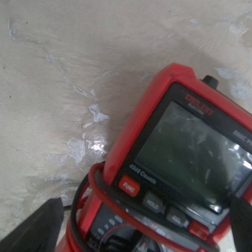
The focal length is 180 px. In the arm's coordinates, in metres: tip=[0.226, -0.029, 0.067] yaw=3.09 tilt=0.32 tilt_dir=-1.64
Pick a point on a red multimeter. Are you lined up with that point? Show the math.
Red multimeter: pixel (190, 150)
Spot straight below the gripper: (148, 207)
Gap right in the image ≈ 0.021 m
Gap up in the image ≈ 0.030 m
Image right, in the arm's axes = (cos(yaw), sin(yaw)) = (cos(3.09), sin(3.09)) = (-0.999, 0.052)
Image up, in the arm's axes = (-sin(yaw), cos(yaw)) = (-0.052, -0.999)
Move = gap right * image right + gap up * image up = 0.021 * (-0.999, 0.052) + 0.030 * (-0.052, -0.999) = (-0.023, -0.029) m
Target = tip + move = (0.226, -0.029) + (-0.023, -0.029) = (0.203, -0.058) m
Distance to move = sqrt((-0.023)^2 + (-0.029)^2) = 0.037 m
Lined up (within 0.02 m)? 0.037 >= 0.02, so no
